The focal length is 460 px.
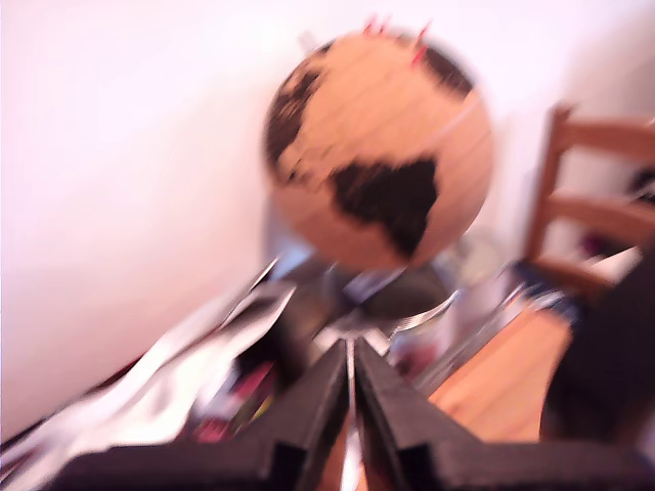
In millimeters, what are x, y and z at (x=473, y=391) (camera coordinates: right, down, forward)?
(180, 187, 589)

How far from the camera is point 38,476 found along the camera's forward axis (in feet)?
1.277

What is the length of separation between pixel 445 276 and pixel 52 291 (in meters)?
0.453

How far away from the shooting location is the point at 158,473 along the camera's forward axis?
0.178ft

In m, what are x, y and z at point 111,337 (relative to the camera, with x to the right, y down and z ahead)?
(-0.264, 0.112, 0.559)

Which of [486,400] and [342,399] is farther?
[486,400]

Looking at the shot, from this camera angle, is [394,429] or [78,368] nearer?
[394,429]

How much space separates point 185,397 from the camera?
0.401 meters

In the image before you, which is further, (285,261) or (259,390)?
(285,261)

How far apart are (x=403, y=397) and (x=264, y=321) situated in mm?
401

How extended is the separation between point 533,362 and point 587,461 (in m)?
0.607

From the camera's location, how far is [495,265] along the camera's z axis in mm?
596

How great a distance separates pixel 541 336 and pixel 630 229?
0.289 metres

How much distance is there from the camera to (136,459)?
0.056 metres

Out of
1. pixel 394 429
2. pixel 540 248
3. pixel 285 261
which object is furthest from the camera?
pixel 540 248

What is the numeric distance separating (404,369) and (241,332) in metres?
0.215

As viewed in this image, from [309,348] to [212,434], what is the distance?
14.8 centimetres

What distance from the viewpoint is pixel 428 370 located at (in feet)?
1.935

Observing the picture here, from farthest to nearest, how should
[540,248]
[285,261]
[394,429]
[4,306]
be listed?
[540,248] → [285,261] → [4,306] → [394,429]

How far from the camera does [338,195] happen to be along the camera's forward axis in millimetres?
489

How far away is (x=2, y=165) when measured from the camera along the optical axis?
1.412 ft

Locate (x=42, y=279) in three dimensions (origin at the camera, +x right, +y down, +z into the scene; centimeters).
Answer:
(-30.3, 3.8, 49.0)

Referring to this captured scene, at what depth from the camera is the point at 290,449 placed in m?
0.067
